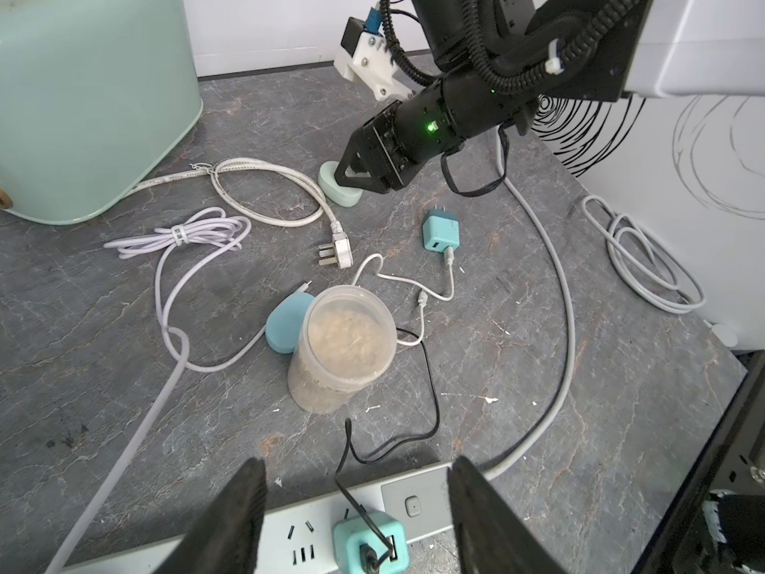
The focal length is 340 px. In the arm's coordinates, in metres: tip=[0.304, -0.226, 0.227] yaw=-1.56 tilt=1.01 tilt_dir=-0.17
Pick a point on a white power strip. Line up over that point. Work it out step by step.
White power strip: at (409, 495)
Spot straight below the gripper: (285, 476)
Gap right in the picture ≈ 0.098 m
Gap up in the picture ≈ -0.013 m
Picture right, in the arm's axes = (cos(yaw), sin(yaw)) = (cos(-1.56), sin(-1.56)) = (0.011, -1.000)
Picture up, in the arm's axes = (-sin(yaw), cos(yaw)) = (1.000, 0.011)
Move = gap right · picture right + gap up · picture up = 0.098 · (0.011, -1.000) + (-0.013) · (1.000, 0.011) = (-0.012, -0.098) m
Target = tip + move = (0.304, -0.226) + (-0.012, -0.098) = (0.292, -0.324) m
Distance to move = √((-0.012)² + (-0.098)²) = 0.099 m
Lined up before moving (within 0.02 m)? 0.099 ≥ 0.02, so no
